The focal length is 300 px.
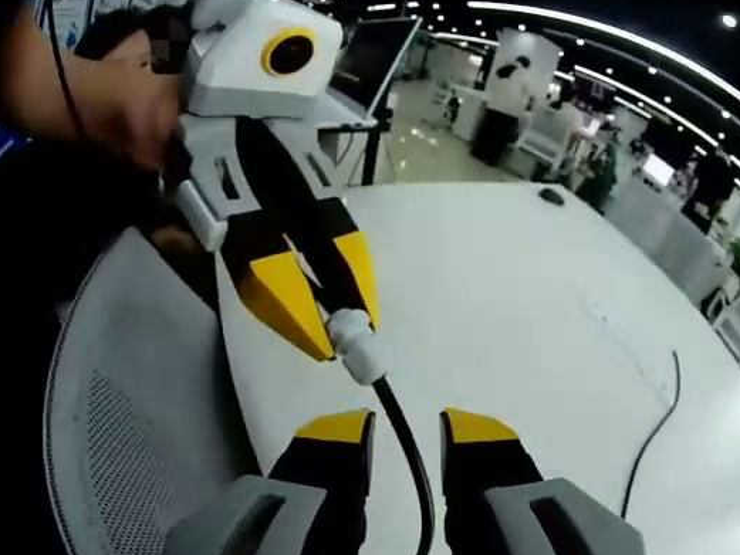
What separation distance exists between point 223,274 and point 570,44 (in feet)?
20.28

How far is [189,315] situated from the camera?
29.8 cm

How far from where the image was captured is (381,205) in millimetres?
605

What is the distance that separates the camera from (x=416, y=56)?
14.798 feet

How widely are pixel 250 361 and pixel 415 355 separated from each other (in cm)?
19.4

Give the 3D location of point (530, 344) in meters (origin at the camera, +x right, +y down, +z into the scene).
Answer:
(0.232, 0.100, 0.387)

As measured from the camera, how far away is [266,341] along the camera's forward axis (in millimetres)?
334

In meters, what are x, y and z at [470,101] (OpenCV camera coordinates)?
(1.300, -2.339, 3.324)

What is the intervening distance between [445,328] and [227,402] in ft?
0.94

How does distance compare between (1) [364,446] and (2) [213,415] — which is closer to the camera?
(1) [364,446]

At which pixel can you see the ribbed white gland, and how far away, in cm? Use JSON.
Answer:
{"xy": [352, 345], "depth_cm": 11.8}

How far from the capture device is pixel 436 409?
30.1 centimetres

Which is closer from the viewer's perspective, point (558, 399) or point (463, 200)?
point (558, 399)

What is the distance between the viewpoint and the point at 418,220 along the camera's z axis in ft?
1.91

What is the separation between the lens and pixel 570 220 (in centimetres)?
76.1

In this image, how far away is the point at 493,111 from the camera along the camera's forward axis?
2906mm

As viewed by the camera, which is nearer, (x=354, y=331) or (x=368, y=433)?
(x=368, y=433)

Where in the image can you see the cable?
[411, 462]

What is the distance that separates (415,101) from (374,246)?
15.859 feet
